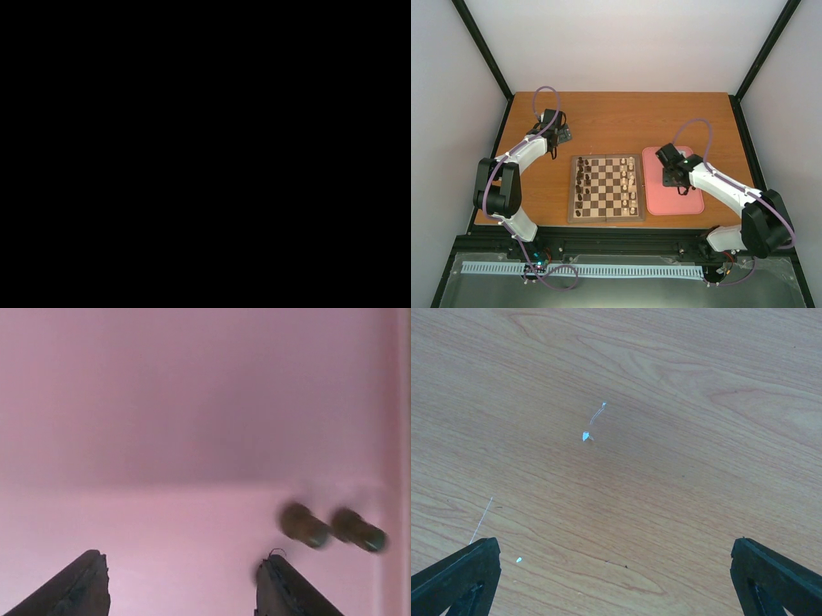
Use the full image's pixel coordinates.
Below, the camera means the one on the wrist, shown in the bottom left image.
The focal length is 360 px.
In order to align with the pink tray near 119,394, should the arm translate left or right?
Left
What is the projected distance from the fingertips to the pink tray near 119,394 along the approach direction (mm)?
Roughly 79mm
